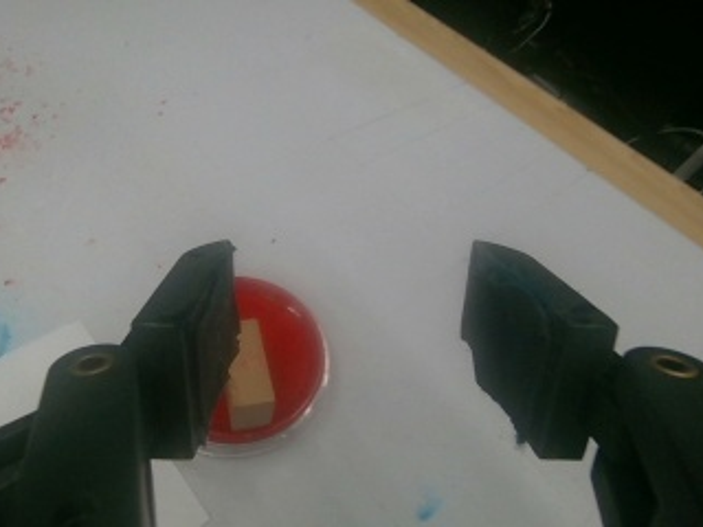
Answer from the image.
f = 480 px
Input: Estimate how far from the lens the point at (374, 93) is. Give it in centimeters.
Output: 36.5
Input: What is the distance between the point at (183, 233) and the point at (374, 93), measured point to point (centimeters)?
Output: 19.5
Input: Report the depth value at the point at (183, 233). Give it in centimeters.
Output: 24.7
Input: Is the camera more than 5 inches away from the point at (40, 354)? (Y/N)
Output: Y
